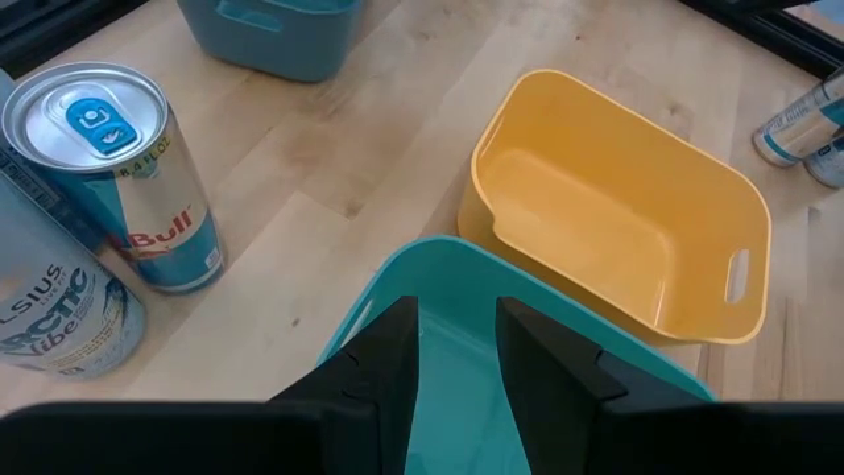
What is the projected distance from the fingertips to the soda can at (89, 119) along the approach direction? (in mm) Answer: 66 mm along the approach axis.
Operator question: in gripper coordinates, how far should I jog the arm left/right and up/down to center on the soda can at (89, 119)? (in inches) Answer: It's 5.3 in left and 1.8 in up in the gripper's frame.
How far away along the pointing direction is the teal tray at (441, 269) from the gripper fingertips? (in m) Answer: 0.129 m ahead.
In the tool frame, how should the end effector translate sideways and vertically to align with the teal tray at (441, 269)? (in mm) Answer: Move 2 mm left and 44 mm down.
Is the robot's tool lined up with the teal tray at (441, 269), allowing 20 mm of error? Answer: no
